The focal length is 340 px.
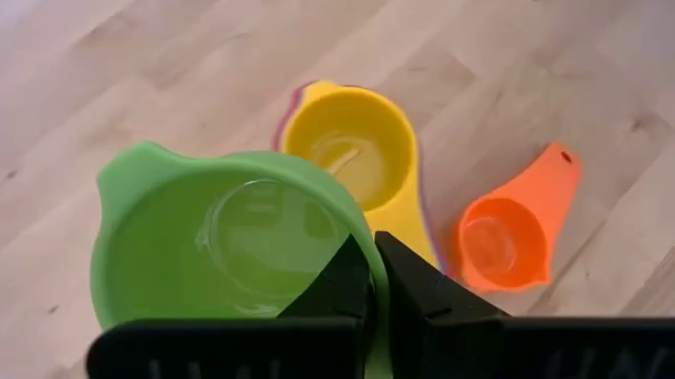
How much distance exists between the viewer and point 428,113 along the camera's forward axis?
258mm

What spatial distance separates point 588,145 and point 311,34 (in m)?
0.228

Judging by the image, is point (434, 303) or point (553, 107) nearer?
point (434, 303)

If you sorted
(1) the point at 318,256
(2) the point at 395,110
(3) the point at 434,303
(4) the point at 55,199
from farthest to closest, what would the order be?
1. (4) the point at 55,199
2. (2) the point at 395,110
3. (1) the point at 318,256
4. (3) the point at 434,303

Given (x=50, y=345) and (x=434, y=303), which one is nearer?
(x=434, y=303)

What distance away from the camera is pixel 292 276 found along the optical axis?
0.120 metres

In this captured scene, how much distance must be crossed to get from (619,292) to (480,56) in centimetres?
19.8

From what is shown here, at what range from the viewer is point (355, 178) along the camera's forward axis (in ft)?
0.710

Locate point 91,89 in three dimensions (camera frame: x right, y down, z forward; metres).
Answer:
(-0.184, -0.075, 0.256)

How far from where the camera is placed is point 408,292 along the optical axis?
0.222ft

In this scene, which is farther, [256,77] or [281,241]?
[256,77]

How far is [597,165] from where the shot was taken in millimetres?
252

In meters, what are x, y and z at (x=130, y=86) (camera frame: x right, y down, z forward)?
(-0.155, -0.077, 0.257)

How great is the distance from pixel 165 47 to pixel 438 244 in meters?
0.252

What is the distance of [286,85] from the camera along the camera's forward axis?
26.0 centimetres

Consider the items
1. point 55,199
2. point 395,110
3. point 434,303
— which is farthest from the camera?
point 55,199

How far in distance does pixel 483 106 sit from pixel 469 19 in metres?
0.076

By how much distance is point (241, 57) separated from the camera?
26.4 cm

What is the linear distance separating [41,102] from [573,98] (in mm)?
402

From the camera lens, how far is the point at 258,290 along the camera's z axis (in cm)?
12.0

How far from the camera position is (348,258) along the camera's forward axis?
0.085m

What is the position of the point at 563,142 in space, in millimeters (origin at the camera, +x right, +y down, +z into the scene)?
(170, -35, 255)

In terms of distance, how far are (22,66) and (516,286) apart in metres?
0.379
